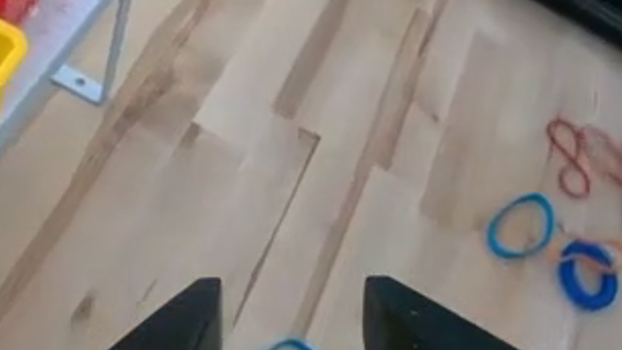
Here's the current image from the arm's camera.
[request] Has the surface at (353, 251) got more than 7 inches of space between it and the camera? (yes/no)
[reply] Yes.
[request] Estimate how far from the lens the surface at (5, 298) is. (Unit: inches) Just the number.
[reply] 13.9
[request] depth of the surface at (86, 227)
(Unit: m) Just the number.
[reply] 0.391
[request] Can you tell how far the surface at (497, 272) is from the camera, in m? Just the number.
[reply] 0.493
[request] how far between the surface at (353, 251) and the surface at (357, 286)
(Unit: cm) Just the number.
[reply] 2.5
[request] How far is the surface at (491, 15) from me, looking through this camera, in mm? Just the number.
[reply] 639
